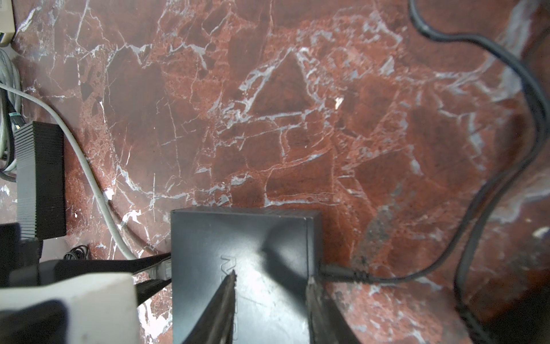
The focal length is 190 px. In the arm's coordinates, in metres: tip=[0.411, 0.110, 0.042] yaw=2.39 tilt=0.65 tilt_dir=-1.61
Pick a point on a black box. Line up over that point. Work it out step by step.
Black box: pixel (266, 242)
Where the gripper would land: (274, 274)
Offset right in the picture ≈ -0.005 m
Offset up in the picture ≈ 0.016 m
Picture right, in the arm's axes = (cos(yaw), sin(yaw)) = (cos(2.39), sin(2.39)) = (-0.731, 0.683)
Picture up, in the arm's axes = (-sin(yaw), cos(yaw)) = (-0.683, -0.731)
Move = offset right × picture right + offset up × picture up = -0.005 × (-0.731, 0.683) + 0.016 × (-0.683, -0.731) = (-0.007, -0.015) m
New position = tip + move = (0.411, 0.110) + (-0.007, -0.015) = (0.404, 0.095) m
Length of the move = √((-0.007)² + (-0.015)²) = 0.017 m
Lined up to begin with (within 0.02 m)? 0.017 < 0.02, so yes
